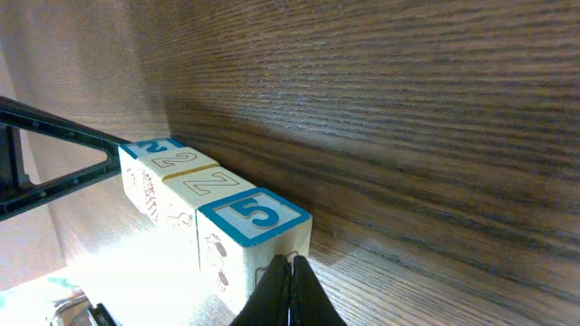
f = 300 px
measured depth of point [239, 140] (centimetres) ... 13.4
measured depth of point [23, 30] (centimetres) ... 43.7
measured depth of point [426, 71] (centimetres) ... 7.5
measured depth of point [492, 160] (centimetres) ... 6.9
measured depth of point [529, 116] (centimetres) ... 6.3
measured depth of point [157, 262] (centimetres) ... 25.3
